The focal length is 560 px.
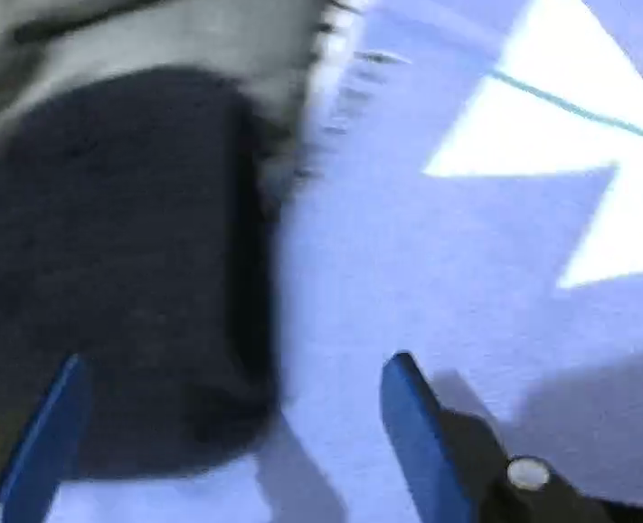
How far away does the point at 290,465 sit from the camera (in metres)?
0.168

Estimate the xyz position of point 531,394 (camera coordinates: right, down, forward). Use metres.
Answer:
(0.060, 0.038, 0.147)

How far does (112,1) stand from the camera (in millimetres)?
195

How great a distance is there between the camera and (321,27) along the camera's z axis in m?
0.216

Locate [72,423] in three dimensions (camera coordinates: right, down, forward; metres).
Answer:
(-0.047, 0.032, 0.097)

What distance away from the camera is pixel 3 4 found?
0.183 m

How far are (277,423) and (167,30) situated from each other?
152 mm

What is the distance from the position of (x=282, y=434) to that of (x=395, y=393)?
7.2 cm

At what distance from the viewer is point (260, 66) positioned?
0.658 feet

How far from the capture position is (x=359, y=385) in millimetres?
167

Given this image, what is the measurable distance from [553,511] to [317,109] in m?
0.172

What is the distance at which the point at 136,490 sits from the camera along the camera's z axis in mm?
191

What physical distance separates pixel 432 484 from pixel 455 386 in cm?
6.8

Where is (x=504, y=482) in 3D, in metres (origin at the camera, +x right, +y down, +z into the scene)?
(0.029, 0.034, 0.077)

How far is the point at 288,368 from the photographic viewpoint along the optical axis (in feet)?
0.589

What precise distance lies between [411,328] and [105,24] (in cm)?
16.8

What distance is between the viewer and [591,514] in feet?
0.247
